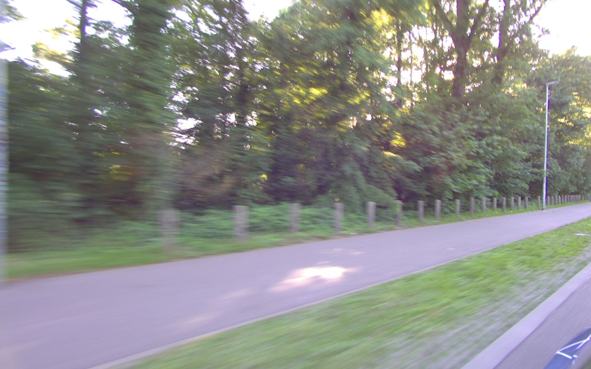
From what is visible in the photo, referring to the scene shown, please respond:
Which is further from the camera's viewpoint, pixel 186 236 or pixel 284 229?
pixel 284 229

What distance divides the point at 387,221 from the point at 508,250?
16.0 ft

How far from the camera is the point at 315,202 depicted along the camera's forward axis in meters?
13.7

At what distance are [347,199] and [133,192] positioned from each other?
288 inches

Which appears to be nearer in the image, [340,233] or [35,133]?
[35,133]

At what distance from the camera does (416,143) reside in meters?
15.2

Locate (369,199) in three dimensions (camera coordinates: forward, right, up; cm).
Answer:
(1260, 274, -53)

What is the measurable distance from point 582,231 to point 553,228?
32.1 inches

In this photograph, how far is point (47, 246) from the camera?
648 centimetres

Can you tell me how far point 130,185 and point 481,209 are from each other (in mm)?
15957

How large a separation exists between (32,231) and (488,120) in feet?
68.9

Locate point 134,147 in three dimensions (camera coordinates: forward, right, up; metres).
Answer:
(8.32, -3.96, 0.87)

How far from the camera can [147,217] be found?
27.0 feet

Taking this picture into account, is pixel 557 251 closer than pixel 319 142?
Yes

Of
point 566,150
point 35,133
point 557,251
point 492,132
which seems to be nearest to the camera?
point 35,133

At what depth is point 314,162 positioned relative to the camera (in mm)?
14603

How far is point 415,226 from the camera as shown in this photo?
11.8 metres

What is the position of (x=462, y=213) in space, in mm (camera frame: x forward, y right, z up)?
(16680, 8178, -1362)

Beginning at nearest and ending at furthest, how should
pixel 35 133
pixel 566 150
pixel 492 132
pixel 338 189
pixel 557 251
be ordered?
pixel 35 133 → pixel 557 251 → pixel 338 189 → pixel 492 132 → pixel 566 150

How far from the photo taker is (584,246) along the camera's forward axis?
28.9ft

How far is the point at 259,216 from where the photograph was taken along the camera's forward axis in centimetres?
916

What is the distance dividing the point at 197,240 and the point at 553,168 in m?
29.2

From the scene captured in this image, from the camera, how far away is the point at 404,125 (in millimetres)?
17019
